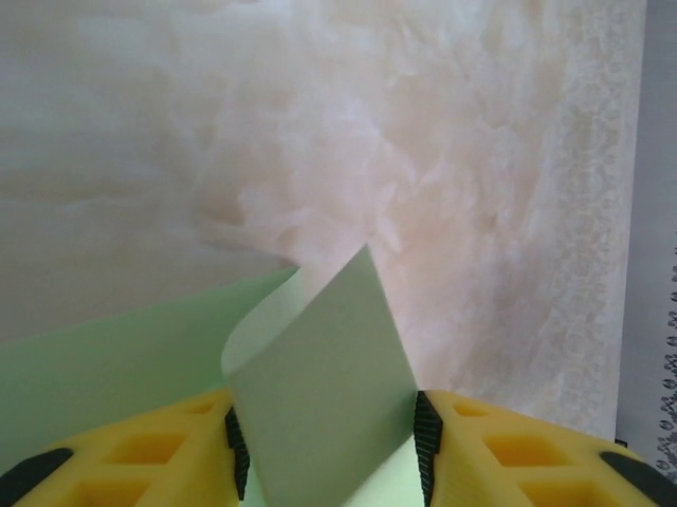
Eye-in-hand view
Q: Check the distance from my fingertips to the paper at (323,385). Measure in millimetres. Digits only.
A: 14
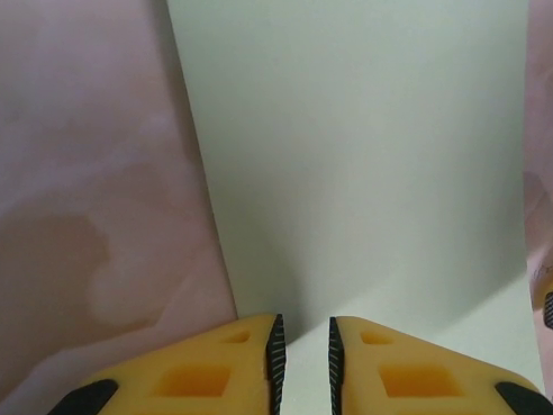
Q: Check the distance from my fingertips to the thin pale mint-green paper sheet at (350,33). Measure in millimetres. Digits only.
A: 64
